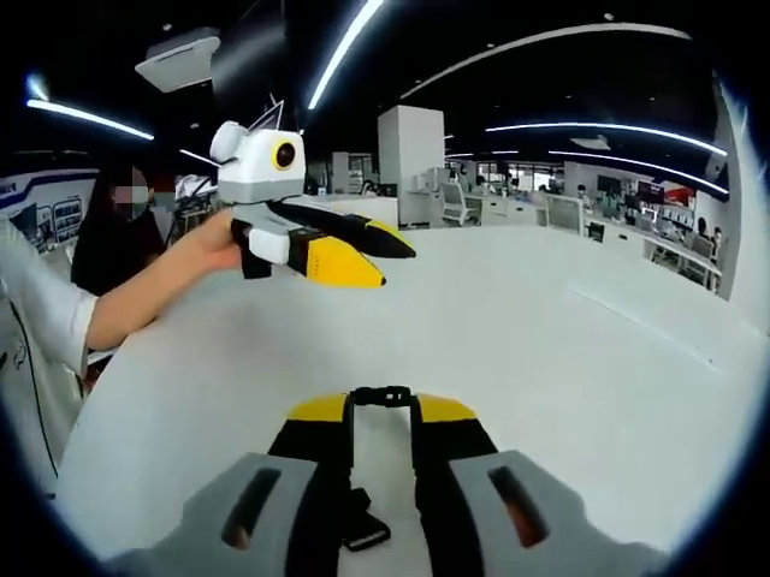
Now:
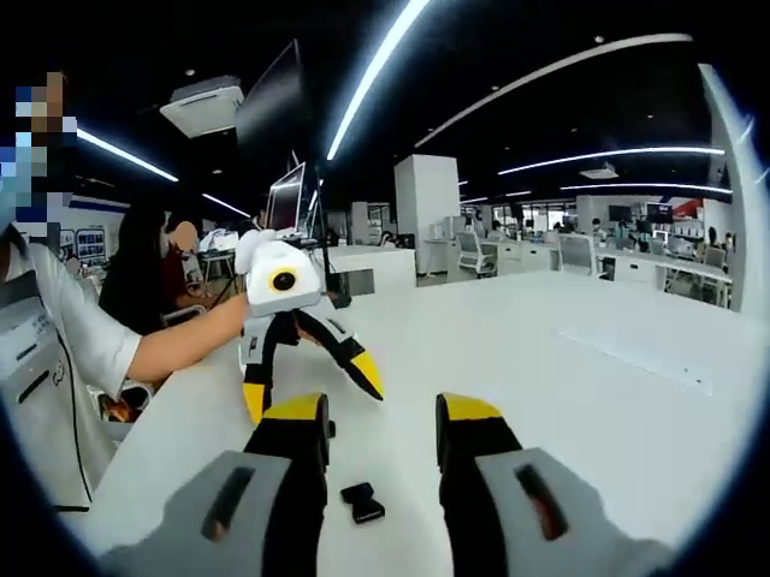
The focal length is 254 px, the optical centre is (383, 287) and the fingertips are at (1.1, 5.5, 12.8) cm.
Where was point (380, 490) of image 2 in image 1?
[377, 499]
